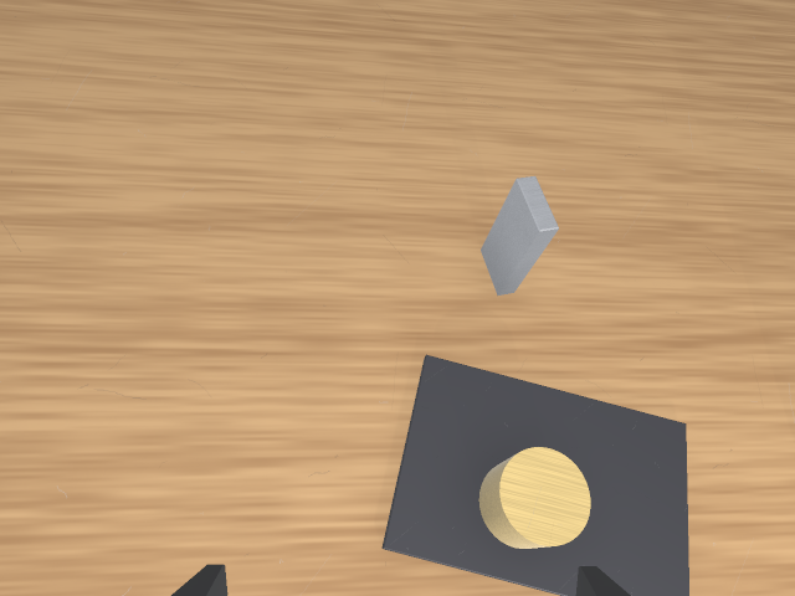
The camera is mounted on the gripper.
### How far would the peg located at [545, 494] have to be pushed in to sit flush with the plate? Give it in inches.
1.6 inches.

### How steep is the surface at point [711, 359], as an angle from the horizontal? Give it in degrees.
0 deg.

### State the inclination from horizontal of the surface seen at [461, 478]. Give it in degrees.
0 deg.

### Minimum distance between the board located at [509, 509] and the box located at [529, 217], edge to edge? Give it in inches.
2.4 inches.

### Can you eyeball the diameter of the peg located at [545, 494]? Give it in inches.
1.9 inches.

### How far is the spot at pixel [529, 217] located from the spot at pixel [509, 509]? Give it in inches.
6.4 inches.

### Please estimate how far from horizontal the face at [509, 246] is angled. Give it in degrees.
90 deg.

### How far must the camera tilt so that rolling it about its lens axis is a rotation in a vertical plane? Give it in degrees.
63 deg.

